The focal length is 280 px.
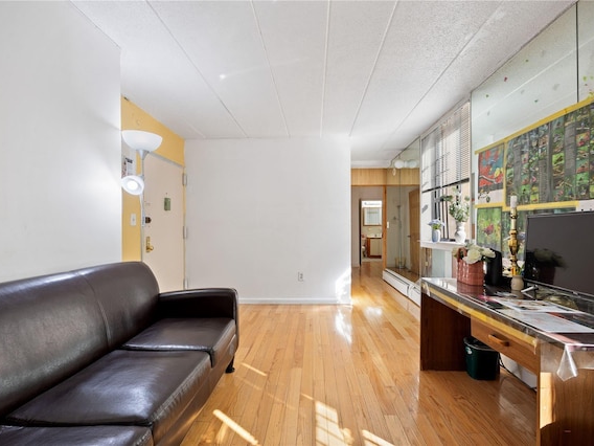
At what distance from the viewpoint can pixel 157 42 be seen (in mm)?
2059

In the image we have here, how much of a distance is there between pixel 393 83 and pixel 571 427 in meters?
2.63

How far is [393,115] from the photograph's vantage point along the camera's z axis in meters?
3.44

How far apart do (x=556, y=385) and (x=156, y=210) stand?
12.0 feet

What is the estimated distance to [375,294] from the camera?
4763mm

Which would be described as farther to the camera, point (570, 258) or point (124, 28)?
point (124, 28)

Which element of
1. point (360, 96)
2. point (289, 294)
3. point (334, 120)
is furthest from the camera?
point (289, 294)

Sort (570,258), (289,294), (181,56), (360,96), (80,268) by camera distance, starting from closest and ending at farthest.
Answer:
(570,258) < (80,268) < (181,56) < (360,96) < (289,294)

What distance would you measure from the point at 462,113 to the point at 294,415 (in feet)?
10.8

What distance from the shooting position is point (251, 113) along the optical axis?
11.0ft

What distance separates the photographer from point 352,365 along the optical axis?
7.60ft

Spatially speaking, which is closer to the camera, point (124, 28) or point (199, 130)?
point (124, 28)

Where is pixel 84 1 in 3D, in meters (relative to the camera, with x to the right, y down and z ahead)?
(-1.27, -1.32, 1.71)

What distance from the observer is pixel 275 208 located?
167 inches

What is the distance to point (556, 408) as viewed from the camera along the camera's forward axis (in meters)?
1.07

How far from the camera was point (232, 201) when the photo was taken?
4.28 metres

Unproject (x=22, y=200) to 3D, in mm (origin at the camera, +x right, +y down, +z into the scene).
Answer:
(-1375, -113, 1446)

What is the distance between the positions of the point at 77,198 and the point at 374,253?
916cm

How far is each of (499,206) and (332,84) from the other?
1.84 meters

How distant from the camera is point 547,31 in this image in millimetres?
1870

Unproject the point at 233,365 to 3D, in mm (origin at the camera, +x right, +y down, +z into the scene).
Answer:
(-521, 1182, 2345)

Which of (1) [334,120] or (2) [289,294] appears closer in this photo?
(1) [334,120]

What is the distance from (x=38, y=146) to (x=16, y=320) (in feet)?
3.06
